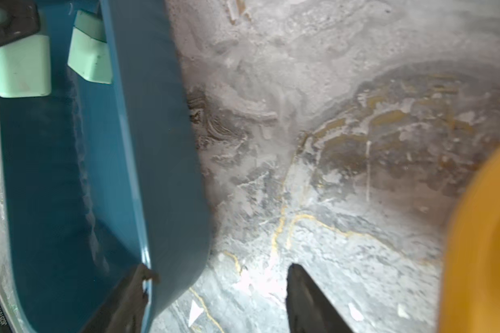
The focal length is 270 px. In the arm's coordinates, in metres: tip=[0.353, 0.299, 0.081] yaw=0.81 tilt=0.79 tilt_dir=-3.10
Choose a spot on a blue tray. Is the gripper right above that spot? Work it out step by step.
Blue tray: at (107, 207)
Going straight down, the gripper lands at: (291, 235)
Error right in the picture ≈ -0.165 m
Error up in the picture ≈ -0.007 m, after correcting for the viewing angle (in raw pixels, the point is above the landing spot)
Picture right, in the arm's axes = (cos(yaw), sin(yaw)) = (cos(0.81), sin(0.81)) = (0.689, 0.724)
Picture up, in the arm's axes = (-sin(yaw), cos(yaw)) = (-0.724, 0.689)
Move = error right * picture right + error up * picture up = -0.165 * (0.689, 0.724) + (-0.007) * (-0.724, 0.689) = (-0.109, -0.124) m
New position = tip + move = (0.353, 0.299) + (-0.109, -0.124) = (0.244, 0.175) m
Length of the move = sqrt((-0.109)^2 + (-0.124)^2) = 0.165 m
Lined up (within 0.02 m)? 0.165 >= 0.02, so no
